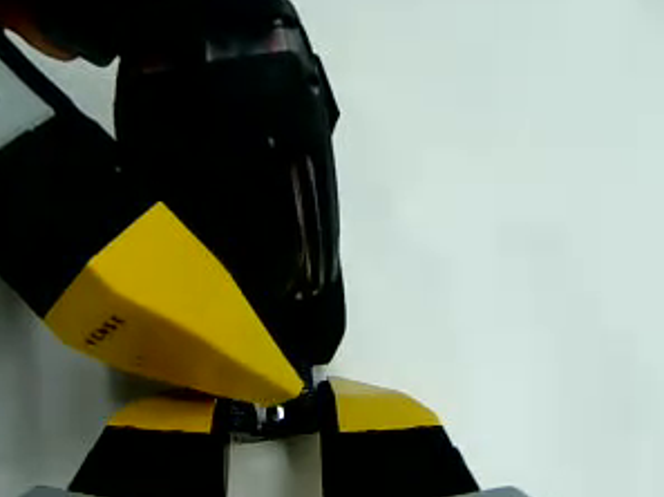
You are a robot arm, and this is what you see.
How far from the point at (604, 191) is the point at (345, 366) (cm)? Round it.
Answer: 13 centimetres
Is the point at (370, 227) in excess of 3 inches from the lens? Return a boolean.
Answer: true
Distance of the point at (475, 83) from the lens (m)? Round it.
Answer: 0.20 metres
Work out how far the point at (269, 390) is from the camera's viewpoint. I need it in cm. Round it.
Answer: 9 centimetres
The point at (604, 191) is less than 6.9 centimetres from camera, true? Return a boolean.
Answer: false
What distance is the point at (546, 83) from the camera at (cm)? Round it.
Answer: 20 centimetres
